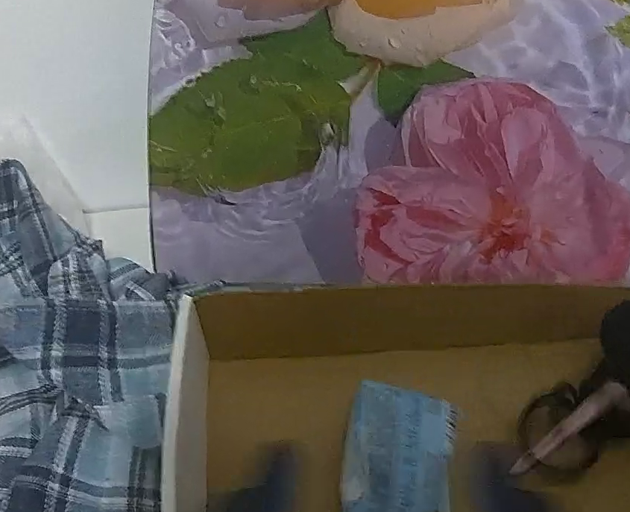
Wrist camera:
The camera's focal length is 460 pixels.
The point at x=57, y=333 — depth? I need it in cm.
16.0 centimeters

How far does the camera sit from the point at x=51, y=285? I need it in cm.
20.4 centimeters

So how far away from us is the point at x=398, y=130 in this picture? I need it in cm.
22.1 centimeters

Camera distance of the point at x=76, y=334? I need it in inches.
6.5 inches

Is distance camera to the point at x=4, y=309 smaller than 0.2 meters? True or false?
true

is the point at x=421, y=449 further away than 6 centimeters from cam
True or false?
true

